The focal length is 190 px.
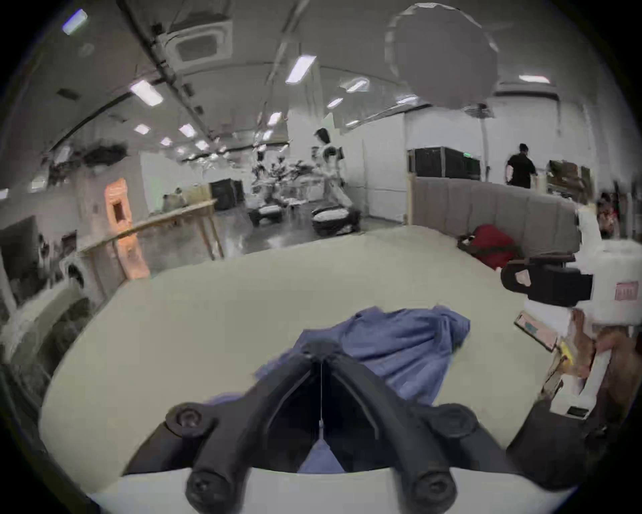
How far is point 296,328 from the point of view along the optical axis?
0.46 meters

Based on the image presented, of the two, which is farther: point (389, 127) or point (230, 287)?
point (389, 127)

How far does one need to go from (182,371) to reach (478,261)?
3.729 ft

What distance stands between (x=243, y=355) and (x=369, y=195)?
344.9 cm

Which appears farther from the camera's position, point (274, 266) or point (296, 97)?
point (296, 97)

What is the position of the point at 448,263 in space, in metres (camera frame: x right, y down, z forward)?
(0.546, 0.025, 0.697)

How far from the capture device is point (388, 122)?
2.37 meters

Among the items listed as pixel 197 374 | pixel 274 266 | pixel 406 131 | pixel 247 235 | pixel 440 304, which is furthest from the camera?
pixel 247 235

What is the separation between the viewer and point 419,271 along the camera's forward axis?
2.202ft

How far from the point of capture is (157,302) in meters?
0.59

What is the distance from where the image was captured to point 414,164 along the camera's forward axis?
3.87m

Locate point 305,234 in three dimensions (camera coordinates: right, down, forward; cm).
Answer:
(-23.8, -35.2, 289.2)

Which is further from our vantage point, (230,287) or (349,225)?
(349,225)

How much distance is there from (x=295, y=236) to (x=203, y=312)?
2392 mm

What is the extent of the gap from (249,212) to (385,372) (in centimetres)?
368.2

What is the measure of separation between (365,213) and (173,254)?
381.5 cm

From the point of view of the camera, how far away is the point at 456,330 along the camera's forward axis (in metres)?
0.33

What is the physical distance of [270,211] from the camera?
3585 millimetres

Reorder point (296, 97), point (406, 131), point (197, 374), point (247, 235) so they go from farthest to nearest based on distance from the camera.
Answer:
point (296, 97), point (247, 235), point (406, 131), point (197, 374)

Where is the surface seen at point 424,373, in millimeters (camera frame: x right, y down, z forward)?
(194, 218, 281)

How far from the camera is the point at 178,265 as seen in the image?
92.58 inches

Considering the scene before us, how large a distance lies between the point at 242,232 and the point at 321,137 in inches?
92.12

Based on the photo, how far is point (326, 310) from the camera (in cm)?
52.3
